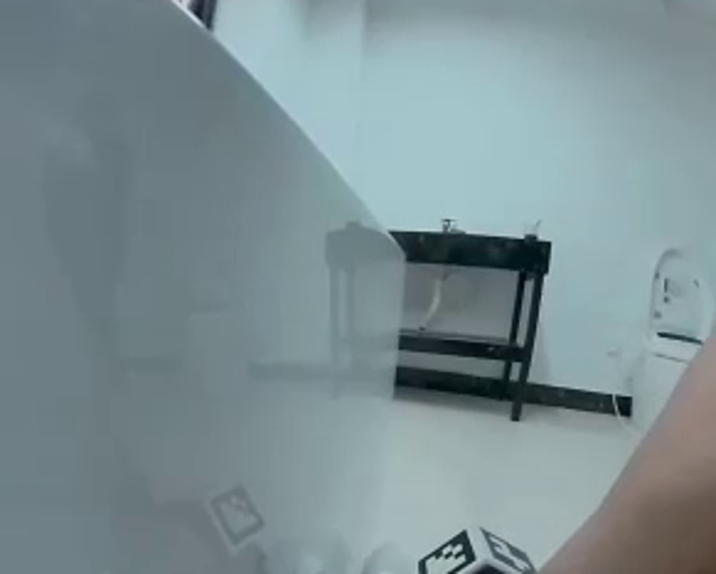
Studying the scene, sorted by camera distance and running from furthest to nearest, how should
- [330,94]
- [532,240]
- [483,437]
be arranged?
[330,94]
[532,240]
[483,437]

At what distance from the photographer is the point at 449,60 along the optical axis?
2310 millimetres

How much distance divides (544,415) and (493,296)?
72.7 centimetres

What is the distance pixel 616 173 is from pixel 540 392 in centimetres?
138.1

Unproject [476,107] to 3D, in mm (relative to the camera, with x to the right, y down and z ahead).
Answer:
(715, -1114, 2257)

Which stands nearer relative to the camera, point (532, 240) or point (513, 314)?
point (532, 240)

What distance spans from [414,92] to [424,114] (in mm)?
169

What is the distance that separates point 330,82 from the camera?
7.528 feet

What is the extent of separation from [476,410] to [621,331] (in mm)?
1033

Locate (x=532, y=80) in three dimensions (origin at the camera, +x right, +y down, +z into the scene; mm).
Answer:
(1061, -1307, 2184)

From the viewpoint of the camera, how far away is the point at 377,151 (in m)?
2.38

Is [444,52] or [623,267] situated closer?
[623,267]

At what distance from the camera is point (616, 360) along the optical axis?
1.97m

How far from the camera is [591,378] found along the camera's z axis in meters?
2.00

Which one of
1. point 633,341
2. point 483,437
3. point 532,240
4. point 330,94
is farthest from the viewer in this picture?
point 330,94

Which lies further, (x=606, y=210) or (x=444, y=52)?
(x=444, y=52)

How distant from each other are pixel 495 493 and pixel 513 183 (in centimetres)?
180.6

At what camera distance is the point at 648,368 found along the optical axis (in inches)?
66.59

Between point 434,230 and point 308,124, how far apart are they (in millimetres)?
996

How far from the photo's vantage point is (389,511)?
78.6 centimetres

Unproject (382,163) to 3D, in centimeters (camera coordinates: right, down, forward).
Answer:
(15.5, -76.7, 236.6)

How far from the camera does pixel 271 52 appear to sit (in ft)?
6.23

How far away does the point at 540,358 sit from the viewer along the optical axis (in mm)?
2080
